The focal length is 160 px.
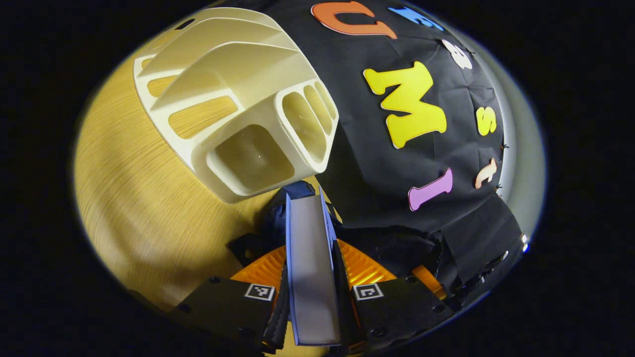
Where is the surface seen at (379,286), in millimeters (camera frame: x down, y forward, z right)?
(65, 61, 34)

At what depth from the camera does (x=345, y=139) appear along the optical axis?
0.51m

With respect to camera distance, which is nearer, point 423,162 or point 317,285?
point 317,285

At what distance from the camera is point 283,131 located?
0.402ft

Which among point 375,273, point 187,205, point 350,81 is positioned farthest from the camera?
point 350,81

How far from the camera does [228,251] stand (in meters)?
0.16

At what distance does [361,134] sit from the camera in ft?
1.66

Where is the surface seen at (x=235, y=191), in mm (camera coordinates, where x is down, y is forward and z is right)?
(14, 171, -97)

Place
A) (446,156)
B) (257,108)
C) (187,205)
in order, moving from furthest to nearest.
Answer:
(446,156) > (187,205) > (257,108)

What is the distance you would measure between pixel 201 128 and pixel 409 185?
0.71 meters

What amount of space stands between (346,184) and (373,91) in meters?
0.42

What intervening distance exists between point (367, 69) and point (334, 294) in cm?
61.2

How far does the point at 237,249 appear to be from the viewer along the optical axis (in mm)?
165

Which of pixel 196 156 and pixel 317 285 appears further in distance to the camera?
pixel 196 156

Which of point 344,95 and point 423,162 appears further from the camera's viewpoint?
point 423,162

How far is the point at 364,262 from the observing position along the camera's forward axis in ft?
0.32

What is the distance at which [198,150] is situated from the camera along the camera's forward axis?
0.458 feet

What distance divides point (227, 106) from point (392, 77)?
0.52m

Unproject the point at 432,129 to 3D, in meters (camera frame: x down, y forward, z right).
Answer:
(-0.238, 0.477, 0.471)

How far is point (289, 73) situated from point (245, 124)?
21.7 cm

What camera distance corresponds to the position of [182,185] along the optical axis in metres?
0.14

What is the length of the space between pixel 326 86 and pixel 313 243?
49.3 centimetres

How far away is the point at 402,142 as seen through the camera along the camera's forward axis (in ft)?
1.69
